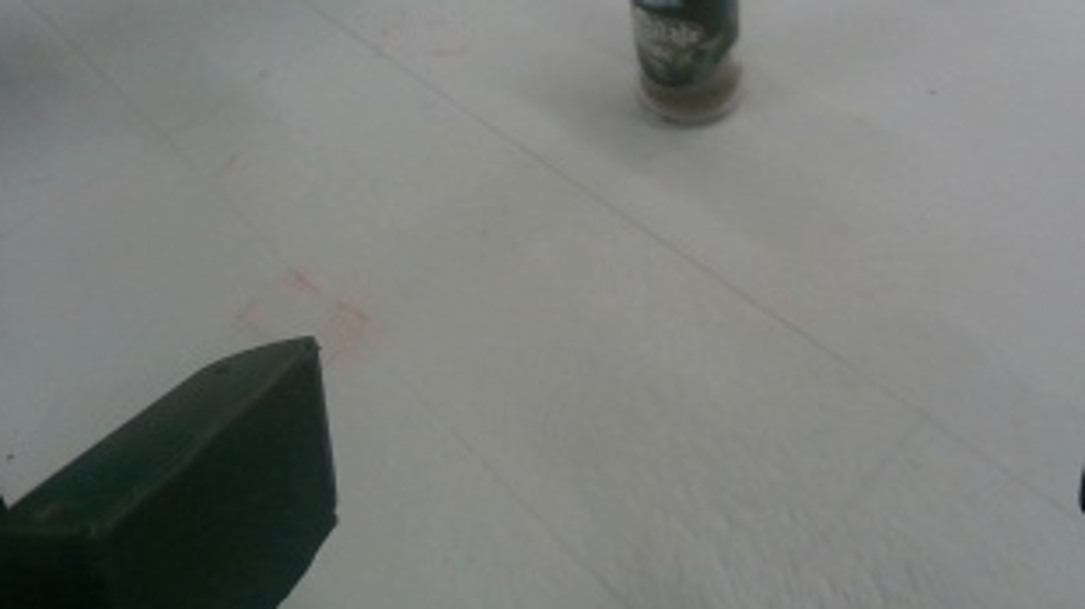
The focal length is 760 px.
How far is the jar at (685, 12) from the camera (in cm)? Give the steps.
True size ≈ 3.5 cm
Edge pixels: (631, 12), (736, 12)
Apparent size = 736 − 631 = 105 px
Distance = focal length × true size / apparent size = 760 × 3.5 / 105 = 25.3 cm
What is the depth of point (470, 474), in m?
0.215
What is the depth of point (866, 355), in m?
0.222
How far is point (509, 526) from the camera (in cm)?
20.5
